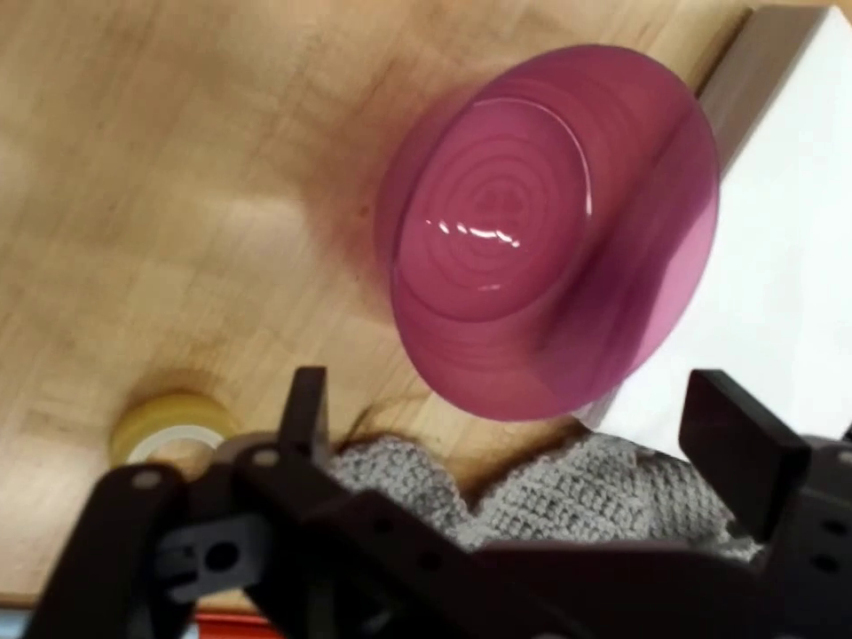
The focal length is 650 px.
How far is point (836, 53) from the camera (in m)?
0.23
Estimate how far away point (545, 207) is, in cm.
25.2
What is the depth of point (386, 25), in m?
0.20
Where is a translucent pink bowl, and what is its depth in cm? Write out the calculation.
Pixel: (547, 207)
Opposite edges: (485, 85), (623, 379)
Size in the image = √((623 - 485)² + (379 - 85)²) = 325 px
Physical size ≈ 12.0 cm
Depth = focal length · physical size / size in the image = 650 · 12.0 / 325 = 24.0 cm
